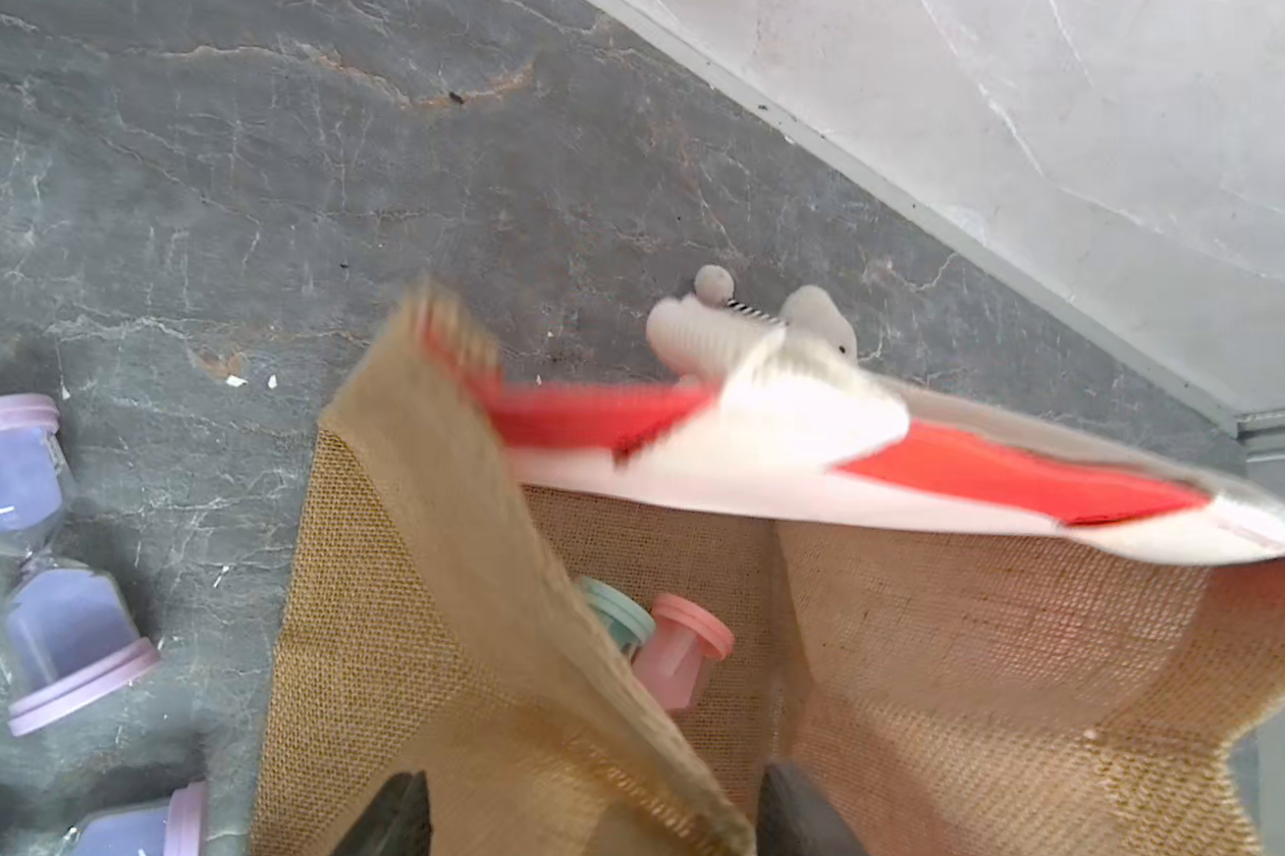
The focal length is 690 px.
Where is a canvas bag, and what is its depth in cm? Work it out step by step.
Location: (1016, 694)
Edges: (276, 656), (1234, 790)
Apparent size = √((1234 - 276)² + (790 - 656)²) = 967 px
Physical size ≈ 29.9 cm
Depth = focal length · physical size / apparent size = 690 · 29.9 / 967 = 21.3 cm
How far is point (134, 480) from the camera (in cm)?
26.9
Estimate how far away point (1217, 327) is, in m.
0.560
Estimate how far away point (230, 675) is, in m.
0.273
